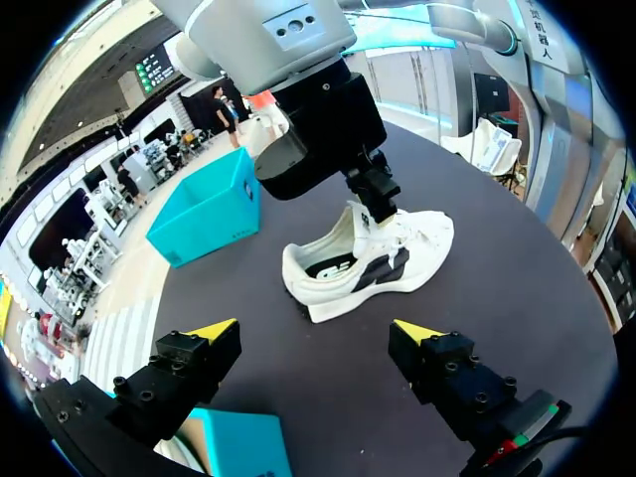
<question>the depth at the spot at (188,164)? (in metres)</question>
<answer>5.398 metres.</answer>
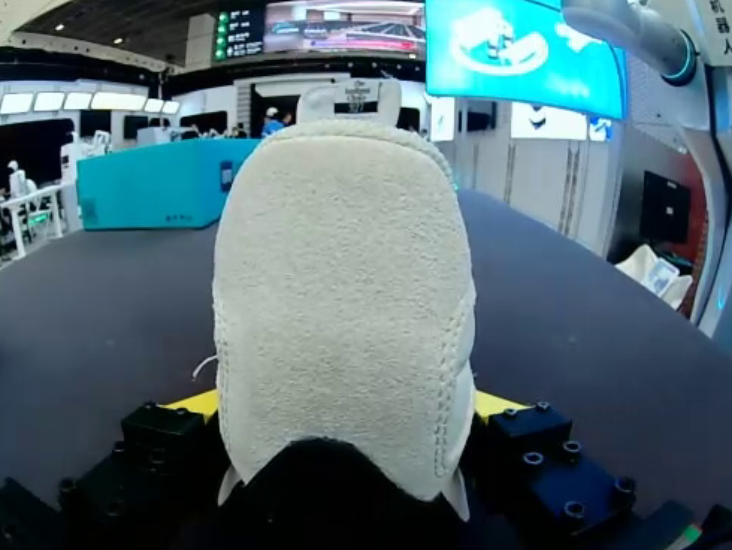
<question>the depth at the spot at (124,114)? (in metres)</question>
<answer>4.346 metres.</answer>
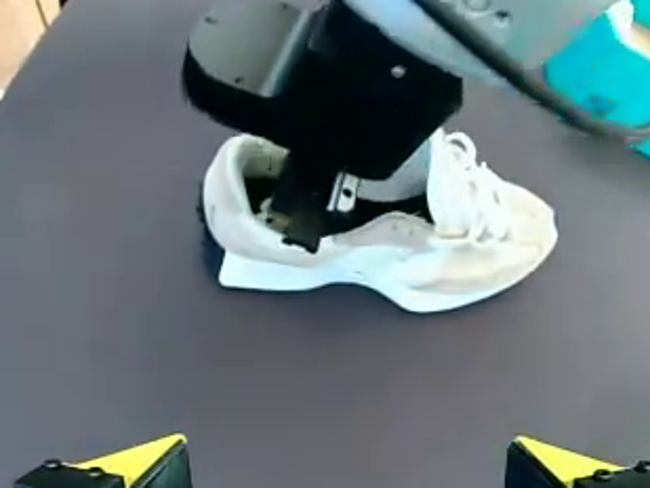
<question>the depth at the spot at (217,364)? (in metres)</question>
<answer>0.324 metres.</answer>
